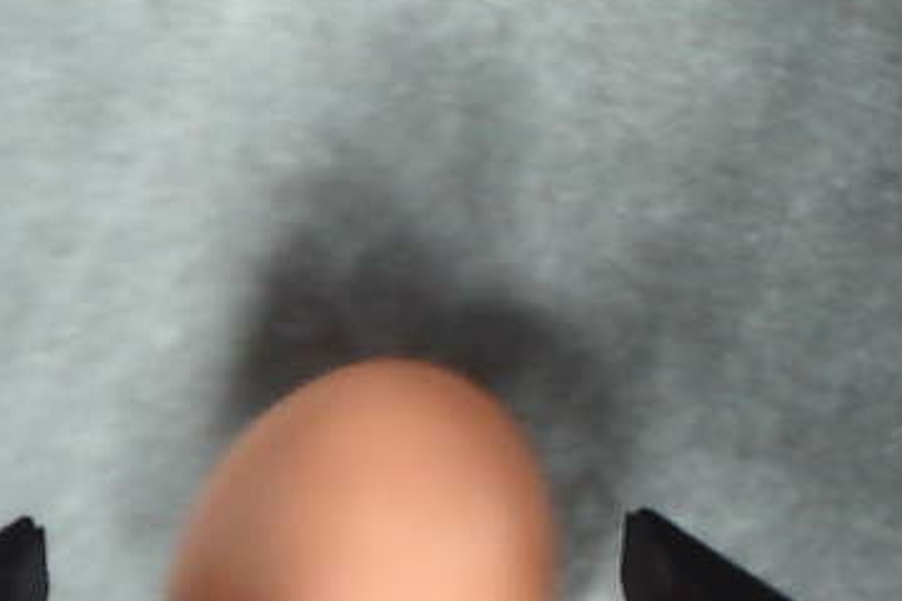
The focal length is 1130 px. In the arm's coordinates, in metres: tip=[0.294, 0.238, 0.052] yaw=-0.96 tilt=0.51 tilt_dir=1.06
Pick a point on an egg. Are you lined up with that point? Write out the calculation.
Egg: pixel (364, 594)
Spot straight below the gripper: (339, 550)
Offset right in the image ≈ 0.004 m
Offset up in the image ≈ -0.003 m
Image right, in the arm's axes = (cos(yaw), sin(yaw)) = (cos(-0.96), sin(-0.96)) = (0.574, -0.819)
Image up, in the arm's axes = (-sin(yaw), cos(yaw)) = (0.819, 0.574)
Move = offset right × image right + offset up × image up = 0.004 × (0.574, -0.819) + (-0.003) × (0.819, 0.574) = (0.000, -0.005) m
New position = tip + move = (0.294, 0.238) + (0.000, -0.005) = (0.294, 0.233) m
Length of the move = √(0.000² + (-0.005)²) = 0.005 m
Lined up (within 0.02 m)? 0.005 < 0.02, so yes
